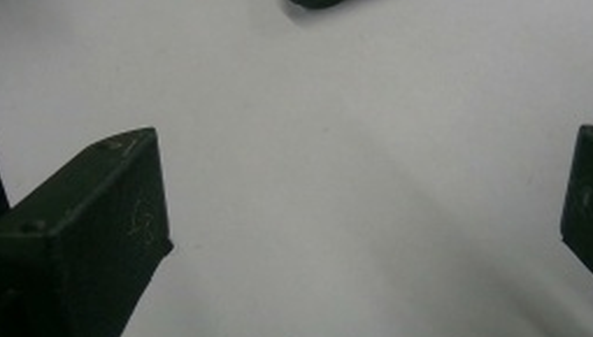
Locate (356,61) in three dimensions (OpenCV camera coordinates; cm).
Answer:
(2.4, -4.2, 19.7)

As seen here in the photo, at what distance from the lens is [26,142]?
23.9 centimetres

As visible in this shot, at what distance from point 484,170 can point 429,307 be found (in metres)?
0.047

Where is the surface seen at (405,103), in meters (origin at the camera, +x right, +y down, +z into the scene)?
(0.039, -0.023, 0.179)

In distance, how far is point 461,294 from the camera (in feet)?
0.453

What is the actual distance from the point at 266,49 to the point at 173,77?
45 mm

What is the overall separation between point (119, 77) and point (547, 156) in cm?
18.8

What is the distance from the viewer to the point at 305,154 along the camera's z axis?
0.182 meters

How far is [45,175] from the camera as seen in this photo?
221mm

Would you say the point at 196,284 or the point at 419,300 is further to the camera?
the point at 196,284

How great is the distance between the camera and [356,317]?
14.5 centimetres

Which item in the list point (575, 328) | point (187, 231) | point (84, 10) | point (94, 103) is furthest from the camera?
point (84, 10)

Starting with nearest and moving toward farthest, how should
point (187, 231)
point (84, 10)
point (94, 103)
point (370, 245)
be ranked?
point (370, 245), point (187, 231), point (94, 103), point (84, 10)

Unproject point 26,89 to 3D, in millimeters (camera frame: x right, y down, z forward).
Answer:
(-135, -40, 261)

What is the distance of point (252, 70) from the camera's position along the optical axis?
214mm

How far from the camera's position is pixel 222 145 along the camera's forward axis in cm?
19.8

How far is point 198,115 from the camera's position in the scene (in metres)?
0.211

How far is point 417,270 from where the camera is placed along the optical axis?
0.146m

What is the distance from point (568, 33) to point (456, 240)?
87 millimetres

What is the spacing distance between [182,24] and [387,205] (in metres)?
0.146

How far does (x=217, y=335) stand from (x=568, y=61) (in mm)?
146

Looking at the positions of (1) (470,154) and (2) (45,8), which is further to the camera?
(2) (45,8)

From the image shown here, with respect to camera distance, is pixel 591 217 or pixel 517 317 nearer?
pixel 591 217
